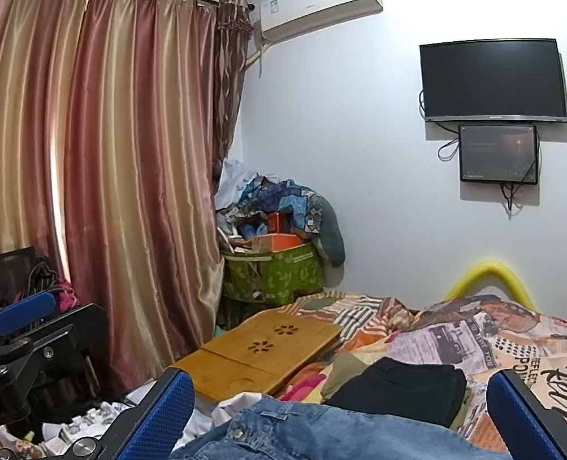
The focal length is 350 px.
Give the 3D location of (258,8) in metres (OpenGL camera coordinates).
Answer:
(-0.254, 1.654, -2.228)

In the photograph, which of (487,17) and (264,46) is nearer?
(487,17)

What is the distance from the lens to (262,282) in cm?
191.9

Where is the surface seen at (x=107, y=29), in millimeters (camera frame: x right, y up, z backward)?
(-1025, 1145, -1542)

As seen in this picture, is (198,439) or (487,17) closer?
(198,439)

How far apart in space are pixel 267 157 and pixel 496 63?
154.6 cm

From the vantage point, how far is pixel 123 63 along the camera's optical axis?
5.530 ft

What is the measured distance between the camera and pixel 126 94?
1712mm

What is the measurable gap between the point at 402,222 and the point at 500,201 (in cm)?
54.9

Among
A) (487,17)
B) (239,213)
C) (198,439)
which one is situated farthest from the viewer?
(239,213)

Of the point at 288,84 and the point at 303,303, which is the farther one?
the point at 288,84

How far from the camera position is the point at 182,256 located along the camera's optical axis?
1.919 metres

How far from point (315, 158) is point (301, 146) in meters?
0.134

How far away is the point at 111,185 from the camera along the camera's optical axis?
1.641 metres

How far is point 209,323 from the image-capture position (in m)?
1.949

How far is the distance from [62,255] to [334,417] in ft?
5.091

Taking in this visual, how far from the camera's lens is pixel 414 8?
5.176 ft

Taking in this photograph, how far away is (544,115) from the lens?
3.952 feet

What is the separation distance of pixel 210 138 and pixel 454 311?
1.816 metres

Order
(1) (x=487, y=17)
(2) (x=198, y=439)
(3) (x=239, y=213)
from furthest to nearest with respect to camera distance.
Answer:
1. (3) (x=239, y=213)
2. (1) (x=487, y=17)
3. (2) (x=198, y=439)

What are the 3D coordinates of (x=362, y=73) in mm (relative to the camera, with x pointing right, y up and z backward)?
(420, 918, -1849)

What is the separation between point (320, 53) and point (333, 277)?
143.1 centimetres

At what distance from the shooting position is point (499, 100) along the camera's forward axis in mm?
1334
